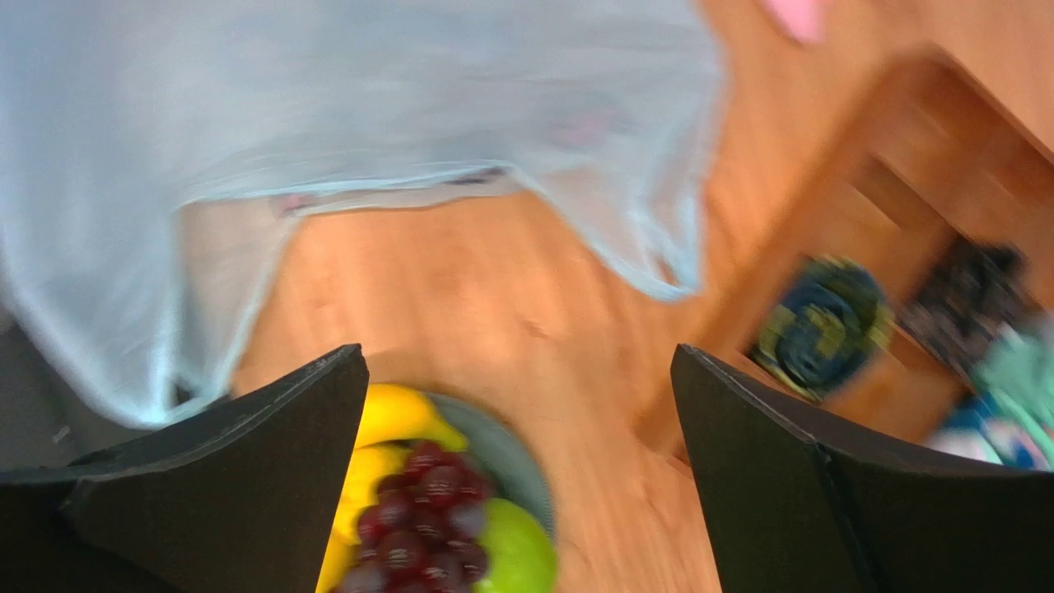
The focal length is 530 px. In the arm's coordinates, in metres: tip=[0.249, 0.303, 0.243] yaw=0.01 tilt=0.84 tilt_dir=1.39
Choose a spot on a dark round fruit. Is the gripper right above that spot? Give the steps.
Dark round fruit: at (440, 483)
Going straight down, the gripper lands at: (456, 301)
Offset right in the image ≈ -0.017 m
Offset up in the image ≈ -0.087 m
Image right, in the arm's axes = (cos(yaw), sin(yaw)) = (cos(0.01), sin(0.01)) = (1.000, 0.010)
Image up, in the arm's axes = (-sin(yaw), cos(yaw)) = (-0.010, 1.000)
Move = offset right × image right + offset up × image up = -0.017 × (1.000, 0.010) + (-0.087) × (-0.010, 1.000) = (-0.016, -0.087) m
New position = tip + move = (0.249, 0.303) + (-0.016, -0.087) = (0.233, 0.216) m
Length of the move = √((-0.016)² + (-0.087)²) = 0.088 m
Lined up (within 0.02 m)? 0.088 ≥ 0.02, so no
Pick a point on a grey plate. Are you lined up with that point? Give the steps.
Grey plate: at (499, 451)
Going straight down, the gripper lands at: (456, 301)
Offset right in the image ≈ 0.027 m
Offset up in the image ≈ -0.103 m
Image right, in the arm's axes = (cos(yaw), sin(yaw)) = (cos(0.01), sin(0.01)) = (1.000, 0.010)
Image up, in the arm's axes = (-sin(yaw), cos(yaw)) = (-0.010, 1.000)
Move = offset right × image right + offset up × image up = 0.027 × (1.000, 0.010) + (-0.103) × (-0.010, 1.000) = (0.028, -0.103) m
New position = tip + move = (0.249, 0.303) + (0.028, -0.103) = (0.277, 0.200) m
Length of the move = √(0.028² + (-0.103)²) = 0.107 m
Lined up (within 0.02 m)? 0.107 ≥ 0.02, so no
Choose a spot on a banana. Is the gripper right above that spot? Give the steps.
Banana: at (400, 414)
Going straight down, the gripper lands at: (456, 301)
Offset right in the image ≈ -0.038 m
Offset up in the image ≈ -0.065 m
Image right, in the arm's axes = (cos(yaw), sin(yaw)) = (cos(0.01), sin(0.01)) = (1.000, 0.010)
Image up, in the arm's axes = (-sin(yaw), cos(yaw)) = (-0.010, 1.000)
Move = offset right × image right + offset up × image up = -0.038 × (1.000, 0.010) + (-0.065) × (-0.010, 1.000) = (-0.037, -0.065) m
New position = tip + move = (0.249, 0.303) + (-0.037, -0.065) = (0.212, 0.238) m
Length of the move = √((-0.037)² + (-0.065)²) = 0.075 m
Lined up (within 0.02 m)? 0.075 ≥ 0.02, so no
